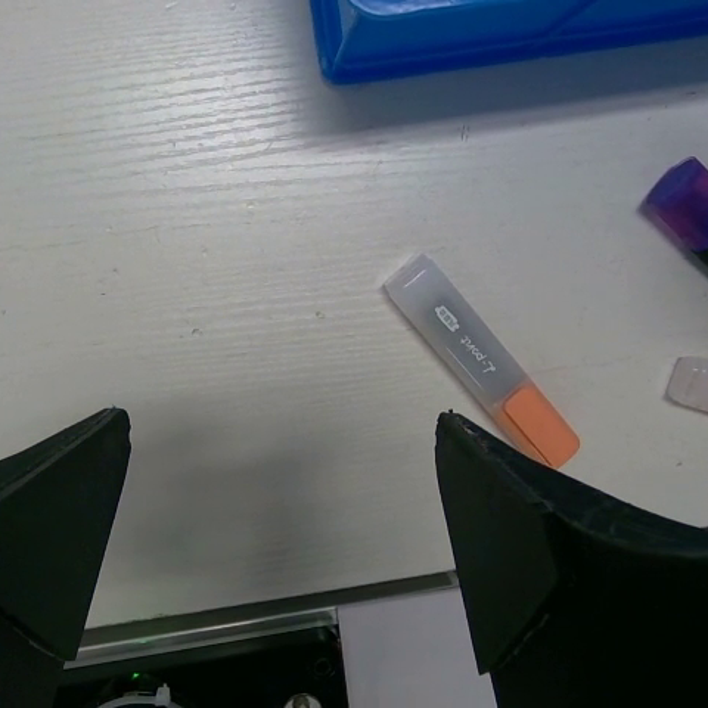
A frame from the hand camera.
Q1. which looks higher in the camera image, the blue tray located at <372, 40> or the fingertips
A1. the blue tray located at <372, 40>

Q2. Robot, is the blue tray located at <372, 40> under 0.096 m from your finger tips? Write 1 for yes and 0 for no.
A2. 0

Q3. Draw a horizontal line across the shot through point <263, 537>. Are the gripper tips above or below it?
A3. above

